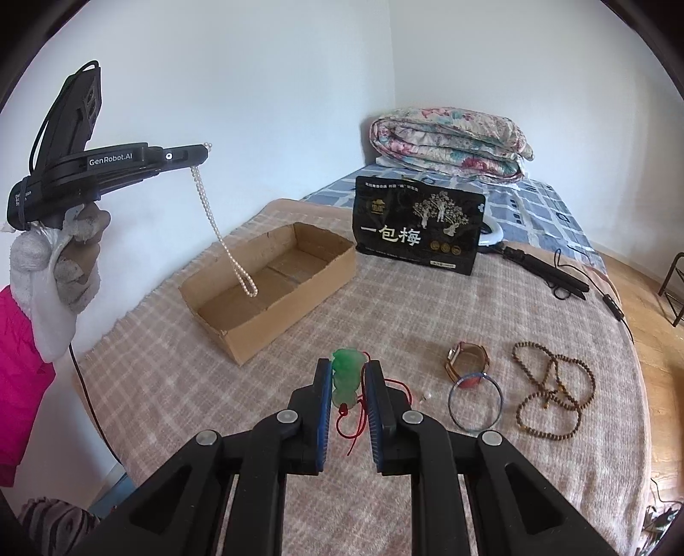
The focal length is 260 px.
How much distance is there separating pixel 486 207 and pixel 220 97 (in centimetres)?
84.0

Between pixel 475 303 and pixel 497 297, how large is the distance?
0.167 ft

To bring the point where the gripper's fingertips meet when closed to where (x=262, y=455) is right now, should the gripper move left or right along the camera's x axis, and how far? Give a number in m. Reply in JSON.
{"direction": "left", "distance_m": 0.023}

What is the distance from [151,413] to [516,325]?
53.8 cm

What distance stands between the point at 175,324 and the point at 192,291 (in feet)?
0.230

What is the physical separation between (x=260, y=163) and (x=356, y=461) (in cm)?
72.1

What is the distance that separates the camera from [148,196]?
1.305ft

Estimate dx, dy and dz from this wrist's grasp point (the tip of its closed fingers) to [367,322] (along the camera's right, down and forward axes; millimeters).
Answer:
(32, -1, 239)

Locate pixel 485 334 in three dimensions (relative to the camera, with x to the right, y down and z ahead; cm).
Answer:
(20.0, 5.2, 33.0)

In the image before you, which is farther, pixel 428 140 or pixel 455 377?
pixel 428 140

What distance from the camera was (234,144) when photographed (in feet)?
1.777

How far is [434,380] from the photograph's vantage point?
288mm

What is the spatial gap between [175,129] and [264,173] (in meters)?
0.311

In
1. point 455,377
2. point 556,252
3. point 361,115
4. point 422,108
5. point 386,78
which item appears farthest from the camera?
point 386,78

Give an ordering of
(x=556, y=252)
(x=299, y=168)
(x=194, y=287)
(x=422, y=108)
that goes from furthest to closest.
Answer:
(x=422, y=108)
(x=299, y=168)
(x=556, y=252)
(x=194, y=287)

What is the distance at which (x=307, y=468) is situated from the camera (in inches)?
2.53

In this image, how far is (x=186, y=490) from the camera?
43 mm

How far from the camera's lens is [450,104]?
1137 millimetres

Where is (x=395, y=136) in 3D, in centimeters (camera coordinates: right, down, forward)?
(23.3, -72.5, 101.7)

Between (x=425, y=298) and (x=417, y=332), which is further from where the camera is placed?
(x=425, y=298)

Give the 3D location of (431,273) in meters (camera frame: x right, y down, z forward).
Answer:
(0.156, -0.041, 0.446)

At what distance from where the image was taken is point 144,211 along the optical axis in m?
0.401

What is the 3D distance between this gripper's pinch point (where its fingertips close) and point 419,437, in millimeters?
65

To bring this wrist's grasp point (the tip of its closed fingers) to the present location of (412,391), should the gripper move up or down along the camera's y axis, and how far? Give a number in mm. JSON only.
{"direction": "down", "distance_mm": 71}

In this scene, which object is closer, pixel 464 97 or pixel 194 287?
pixel 194 287

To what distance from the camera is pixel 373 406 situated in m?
0.088

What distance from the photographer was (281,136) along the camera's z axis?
2.195 feet
